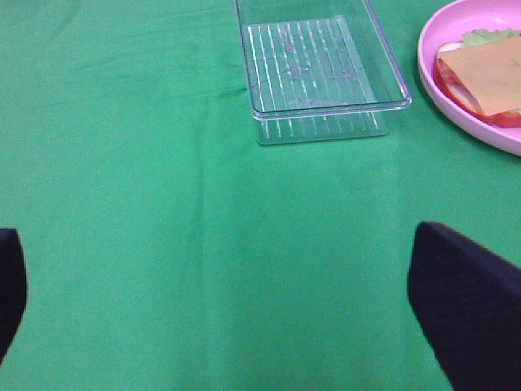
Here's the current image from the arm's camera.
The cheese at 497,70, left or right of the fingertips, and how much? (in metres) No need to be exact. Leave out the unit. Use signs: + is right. +0.26
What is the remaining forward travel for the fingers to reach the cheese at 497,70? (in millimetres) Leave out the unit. 333
